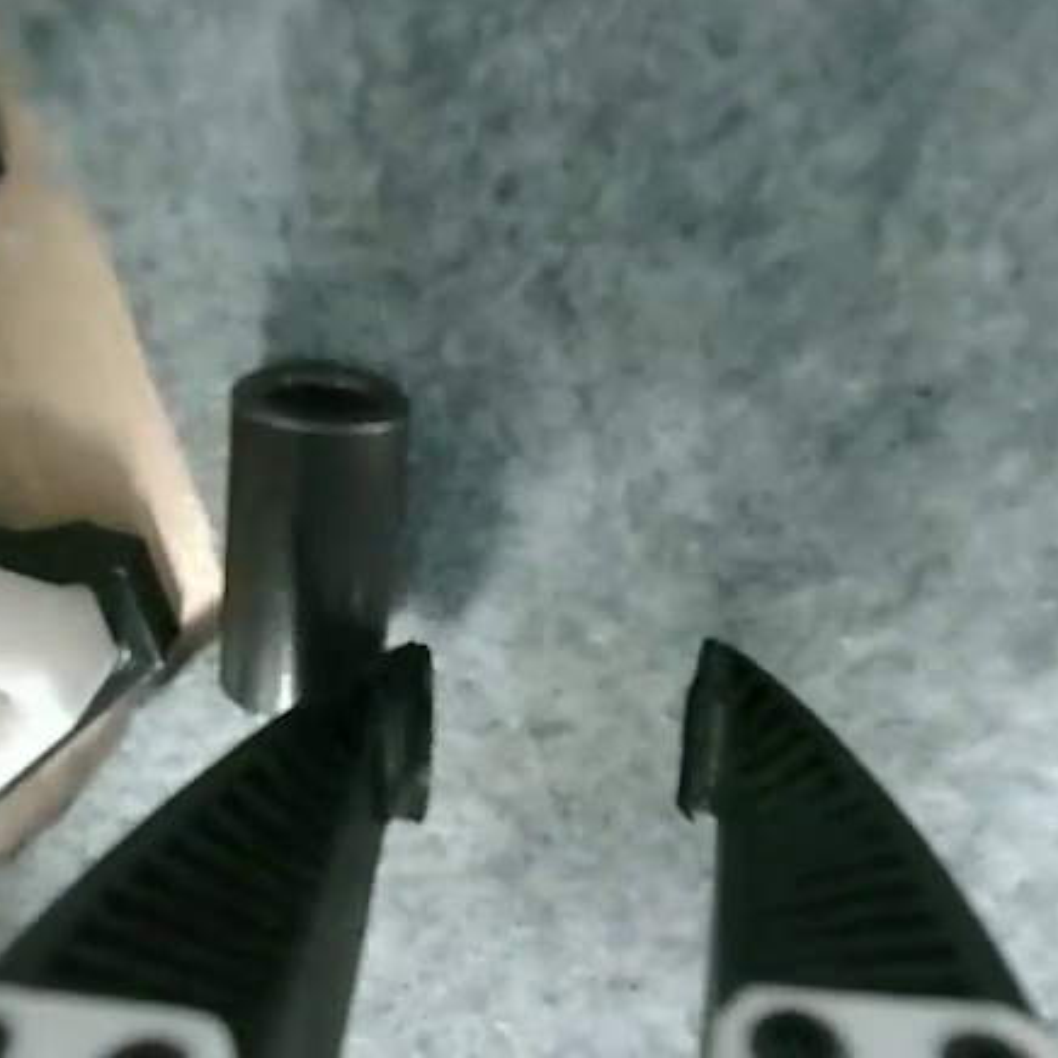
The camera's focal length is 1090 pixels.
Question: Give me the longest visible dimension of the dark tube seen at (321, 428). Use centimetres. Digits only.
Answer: 3.5

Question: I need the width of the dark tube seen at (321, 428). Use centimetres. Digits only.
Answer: 1.7

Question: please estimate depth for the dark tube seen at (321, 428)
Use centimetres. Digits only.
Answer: 10.4

